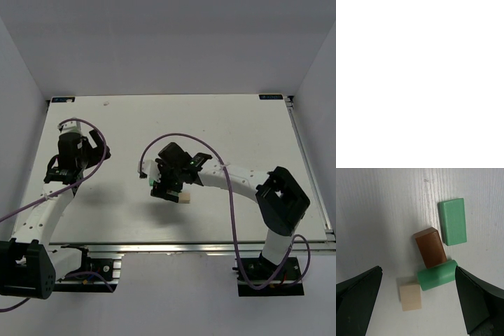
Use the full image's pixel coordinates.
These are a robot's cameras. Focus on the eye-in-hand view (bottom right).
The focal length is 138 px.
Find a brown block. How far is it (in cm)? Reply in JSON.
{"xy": [430, 247], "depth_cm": 17.3}
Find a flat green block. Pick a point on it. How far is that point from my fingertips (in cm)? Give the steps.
Where the fingertips would meet: pixel (418, 269), depth ≈ 14.9 cm
Flat green block: pixel (452, 221), depth ≈ 18.1 cm
Forward = object depth − fingertip depth = 18.1 − 14.9 = 3.2 cm
Right of the fingertips ≈ 4.3 cm
Down from the fingertips ≈ -6.0 cm
Distance = √(forward² + right² + down²) = √(3.2² + 4.3² + (-6.0)²) = 8.0 cm
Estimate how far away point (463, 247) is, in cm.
21.1
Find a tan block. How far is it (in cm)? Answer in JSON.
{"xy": [410, 297], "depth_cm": 20.2}
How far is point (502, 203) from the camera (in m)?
0.197
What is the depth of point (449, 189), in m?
0.181
